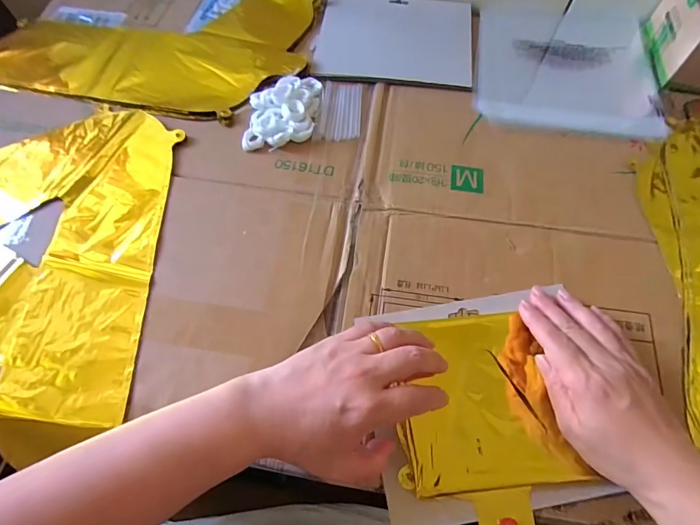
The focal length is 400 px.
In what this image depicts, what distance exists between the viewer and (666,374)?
0.335 metres

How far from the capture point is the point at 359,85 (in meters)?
0.491

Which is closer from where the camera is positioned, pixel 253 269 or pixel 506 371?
pixel 506 371

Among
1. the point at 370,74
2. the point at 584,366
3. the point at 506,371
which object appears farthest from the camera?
the point at 370,74

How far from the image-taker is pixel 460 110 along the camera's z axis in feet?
1.527

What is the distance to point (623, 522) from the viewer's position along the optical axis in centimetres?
29.5

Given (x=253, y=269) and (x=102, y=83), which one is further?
(x=102, y=83)

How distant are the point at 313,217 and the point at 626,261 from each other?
0.302m

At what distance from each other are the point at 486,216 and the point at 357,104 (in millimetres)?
205

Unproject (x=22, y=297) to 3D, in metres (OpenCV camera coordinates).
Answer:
(-0.299, 0.032, 0.366)

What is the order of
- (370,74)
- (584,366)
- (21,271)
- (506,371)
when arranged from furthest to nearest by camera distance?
1. (370,74)
2. (21,271)
3. (506,371)
4. (584,366)

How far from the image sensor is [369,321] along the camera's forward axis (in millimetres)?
313

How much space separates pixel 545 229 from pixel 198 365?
13.61 inches

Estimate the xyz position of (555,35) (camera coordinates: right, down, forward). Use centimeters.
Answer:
(27.3, -30.2, 53.5)

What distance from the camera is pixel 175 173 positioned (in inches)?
16.90

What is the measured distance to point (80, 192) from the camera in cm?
41.4

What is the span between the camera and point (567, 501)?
0.301 meters

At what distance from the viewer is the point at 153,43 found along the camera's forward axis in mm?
526

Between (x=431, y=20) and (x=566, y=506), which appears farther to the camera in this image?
(x=431, y=20)

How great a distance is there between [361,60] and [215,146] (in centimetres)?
21.7

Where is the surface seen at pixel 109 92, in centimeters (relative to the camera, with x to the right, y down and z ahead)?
(-28.8, -20.3, 48.1)

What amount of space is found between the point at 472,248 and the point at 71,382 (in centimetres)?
37.4

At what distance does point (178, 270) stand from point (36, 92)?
1.095 feet
